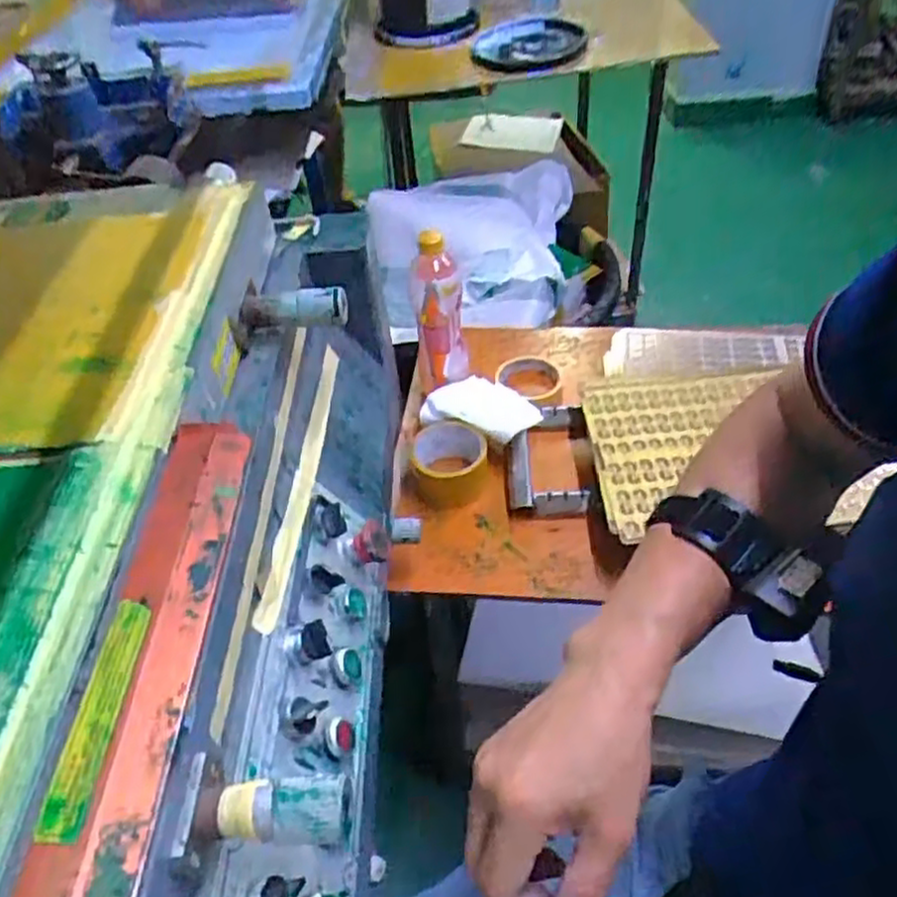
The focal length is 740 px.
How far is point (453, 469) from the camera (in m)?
0.852
